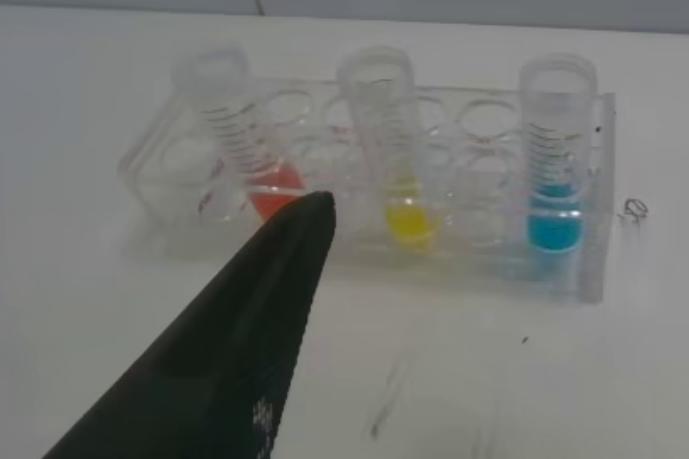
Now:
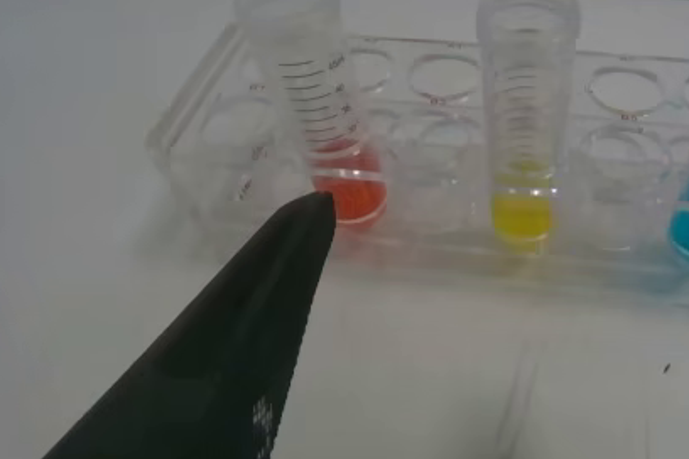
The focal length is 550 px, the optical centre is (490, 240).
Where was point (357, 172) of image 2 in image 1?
[275, 188]
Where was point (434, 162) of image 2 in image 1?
[344, 179]
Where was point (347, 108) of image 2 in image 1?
[260, 141]
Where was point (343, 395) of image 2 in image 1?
hidden
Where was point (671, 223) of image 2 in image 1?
[527, 224]
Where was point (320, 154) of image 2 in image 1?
[246, 174]
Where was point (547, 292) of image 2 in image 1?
[440, 282]
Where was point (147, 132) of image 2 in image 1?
[138, 156]
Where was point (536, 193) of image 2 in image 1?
[409, 202]
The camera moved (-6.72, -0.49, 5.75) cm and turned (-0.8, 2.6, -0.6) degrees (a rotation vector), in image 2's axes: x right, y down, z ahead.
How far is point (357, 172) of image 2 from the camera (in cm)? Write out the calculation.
Same point in image 1: (275, 188)
Lens distortion: small
Without the rotation = (275, 188) rotated by (0.8, -2.6, 0.6) degrees = (246, 177)
Shift in x = 246 - 357 = -111 px
Pixels from centre = 246 - 490 = -244 px
Depth = (focal length · move right - pixels from centre · move ahead) / shift = (550 · (-6.72) - (-244) · 5.75) / (-111) = (-3696 - (-1403)) / (-111) = -2293 / (-111) = 20.7 cm
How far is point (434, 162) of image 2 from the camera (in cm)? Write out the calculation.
Same point in image 1: (344, 179)
Lens distortion: small
Without the rotation = (344, 179) rotated by (0.8, -2.6, 0.6) degrees = (317, 169)
Shift in x = 317 - 434 = -117 px
Pixels from centre = 317 - 490 = -173 px
Depth = (focal length · move right - pixels from centre · move ahead) / shift = (550 · (-6.72) - (-173) · 5.75) / (-117) = (-3696 - (-994.75)) / (-117) = -2701.25 / (-117) = 23.1 cm
